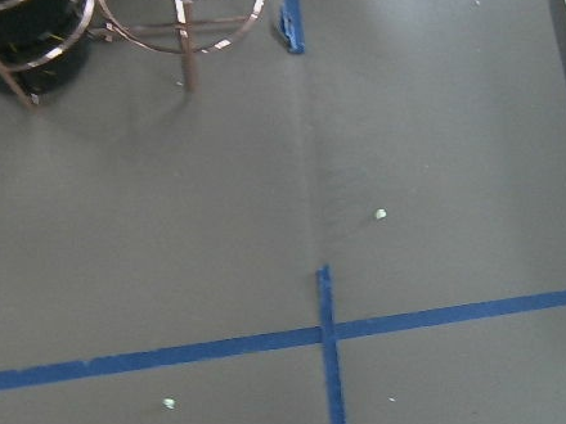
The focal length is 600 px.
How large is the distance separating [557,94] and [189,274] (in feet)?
0.913

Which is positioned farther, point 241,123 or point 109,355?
point 241,123

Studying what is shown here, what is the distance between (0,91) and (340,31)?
20.6cm

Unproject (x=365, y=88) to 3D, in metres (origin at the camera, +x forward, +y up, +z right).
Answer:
(0.384, 0.081, 0.054)

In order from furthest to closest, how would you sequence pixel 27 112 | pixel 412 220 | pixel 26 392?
1. pixel 412 220
2. pixel 27 112
3. pixel 26 392

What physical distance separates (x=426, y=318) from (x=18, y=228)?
240mm

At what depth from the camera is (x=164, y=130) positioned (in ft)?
1.176

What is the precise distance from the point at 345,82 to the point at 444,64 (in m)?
0.072

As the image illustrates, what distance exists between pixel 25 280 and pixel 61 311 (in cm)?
2.5

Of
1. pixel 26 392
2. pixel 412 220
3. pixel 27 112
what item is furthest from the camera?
pixel 412 220

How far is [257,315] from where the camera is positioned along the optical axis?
348 millimetres

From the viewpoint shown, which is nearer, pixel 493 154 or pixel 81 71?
pixel 81 71

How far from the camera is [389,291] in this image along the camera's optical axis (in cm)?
36.3

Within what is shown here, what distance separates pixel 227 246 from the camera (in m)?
0.353

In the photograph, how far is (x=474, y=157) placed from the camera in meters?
0.387

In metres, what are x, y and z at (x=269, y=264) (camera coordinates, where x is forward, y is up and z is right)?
(0.355, -0.031, -0.008)

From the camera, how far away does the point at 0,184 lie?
0.339m

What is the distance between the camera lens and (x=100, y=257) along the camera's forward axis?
0.341 meters

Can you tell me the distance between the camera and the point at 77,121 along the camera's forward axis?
35.2cm

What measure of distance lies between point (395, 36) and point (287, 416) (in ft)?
0.819

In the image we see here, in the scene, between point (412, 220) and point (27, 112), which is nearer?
point (27, 112)

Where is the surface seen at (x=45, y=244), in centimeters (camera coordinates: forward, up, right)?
(33.8, -1.8, -12.9)

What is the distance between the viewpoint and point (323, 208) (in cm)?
36.6
